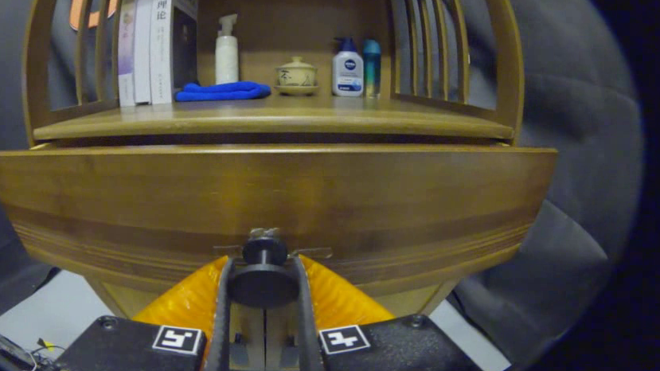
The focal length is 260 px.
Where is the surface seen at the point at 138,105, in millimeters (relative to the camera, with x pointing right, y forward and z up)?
(-293, 299, 142)

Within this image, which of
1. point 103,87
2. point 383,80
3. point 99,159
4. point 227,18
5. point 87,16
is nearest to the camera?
point 99,159

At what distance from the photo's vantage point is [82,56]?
172mm

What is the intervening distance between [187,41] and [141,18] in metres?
0.116

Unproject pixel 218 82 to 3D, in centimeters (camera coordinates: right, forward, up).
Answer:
(-20.0, 40.8, 22.1)

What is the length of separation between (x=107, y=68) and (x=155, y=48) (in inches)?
3.63

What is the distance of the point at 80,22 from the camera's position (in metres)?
0.137

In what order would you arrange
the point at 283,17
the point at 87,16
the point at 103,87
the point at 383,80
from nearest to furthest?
the point at 87,16, the point at 103,87, the point at 283,17, the point at 383,80

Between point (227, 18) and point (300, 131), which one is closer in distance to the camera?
point (300, 131)

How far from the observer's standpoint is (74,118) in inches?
7.51

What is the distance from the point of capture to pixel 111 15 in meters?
0.200

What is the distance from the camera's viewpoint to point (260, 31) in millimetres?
417

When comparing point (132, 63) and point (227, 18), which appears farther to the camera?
point (227, 18)

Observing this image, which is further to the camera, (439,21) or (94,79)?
(439,21)

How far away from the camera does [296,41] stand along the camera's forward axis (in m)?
0.443

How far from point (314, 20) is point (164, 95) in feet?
1.157

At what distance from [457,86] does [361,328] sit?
0.372 m

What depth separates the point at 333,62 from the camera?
1.497 ft

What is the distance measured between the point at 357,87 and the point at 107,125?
17.44 inches

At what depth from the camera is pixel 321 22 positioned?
431 mm

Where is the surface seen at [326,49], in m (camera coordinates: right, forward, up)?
(0.007, 0.462, 0.318)

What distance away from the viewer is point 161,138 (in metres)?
0.158

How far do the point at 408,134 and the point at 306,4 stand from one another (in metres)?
0.447
